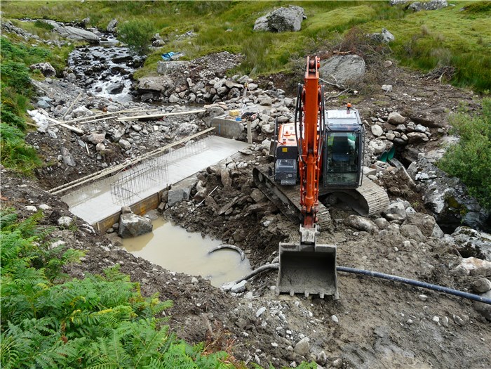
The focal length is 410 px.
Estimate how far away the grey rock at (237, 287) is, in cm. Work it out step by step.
Edges: (230, 291), (247, 283)
Actual span ≈ 41.5 cm
Span in pixels = √((247 − 230)² + (291 − 283)²) = 19 px
Depth = focal length × actual span / span in pixels = 410 × 41.5 / 19 = 895.5 cm
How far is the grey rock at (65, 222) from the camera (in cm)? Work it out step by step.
Edges: (57, 221), (72, 221)
Actual span ≈ 33.9 cm
Span in pixels = 72 − 57 = 15 px
Depth = focal length × actual span / span in pixels = 410 × 33.9 / 15 = 926.6 cm
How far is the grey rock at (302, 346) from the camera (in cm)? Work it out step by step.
Edges: (303, 337), (303, 356)
Actual span ≈ 30.5 cm
Span in pixels = 356 − 337 = 19 px
Depth = focal length × actual span / span in pixels = 410 × 30.5 / 19 = 658.2 cm
